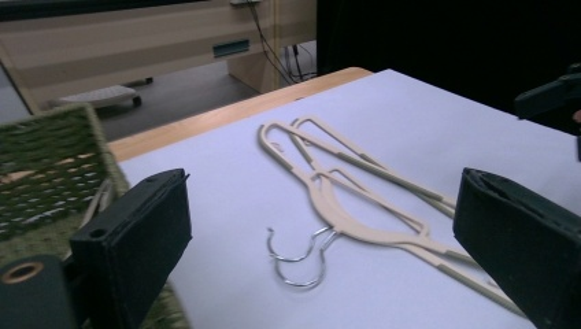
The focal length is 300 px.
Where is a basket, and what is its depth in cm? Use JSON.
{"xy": [56, 161], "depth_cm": 30.2}
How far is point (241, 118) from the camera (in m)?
0.553
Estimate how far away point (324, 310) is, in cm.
25.8
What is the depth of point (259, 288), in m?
0.272
